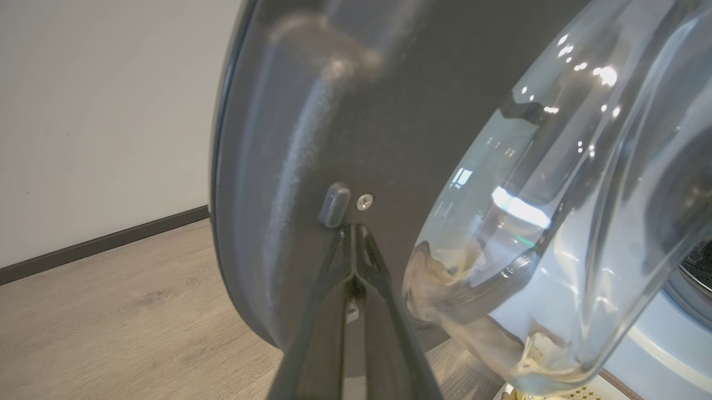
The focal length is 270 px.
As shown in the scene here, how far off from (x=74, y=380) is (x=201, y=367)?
22.3cm

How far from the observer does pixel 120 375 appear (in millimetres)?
485

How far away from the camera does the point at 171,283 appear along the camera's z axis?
64.8 centimetres

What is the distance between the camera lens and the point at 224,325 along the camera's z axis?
1.928 feet

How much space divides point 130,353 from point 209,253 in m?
0.264

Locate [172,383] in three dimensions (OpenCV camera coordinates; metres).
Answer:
(-0.334, 0.346, 0.491)

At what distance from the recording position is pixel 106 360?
50.1 cm

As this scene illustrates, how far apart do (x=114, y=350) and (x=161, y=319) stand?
0.303 ft

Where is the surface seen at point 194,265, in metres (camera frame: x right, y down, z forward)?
(-0.402, 0.179, 0.688)

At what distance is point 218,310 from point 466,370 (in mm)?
546

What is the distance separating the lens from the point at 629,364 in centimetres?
40.5

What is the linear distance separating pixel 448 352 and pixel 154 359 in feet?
1.934

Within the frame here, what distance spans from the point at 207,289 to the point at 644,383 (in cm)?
84.5

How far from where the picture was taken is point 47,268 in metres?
0.547

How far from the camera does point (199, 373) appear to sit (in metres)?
0.508

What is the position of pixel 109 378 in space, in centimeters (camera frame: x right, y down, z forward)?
(-44.8, 33.6, 47.9)

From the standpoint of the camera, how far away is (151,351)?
52.5 centimetres

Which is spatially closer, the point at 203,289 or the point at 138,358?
the point at 138,358

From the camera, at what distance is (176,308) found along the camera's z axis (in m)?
0.602
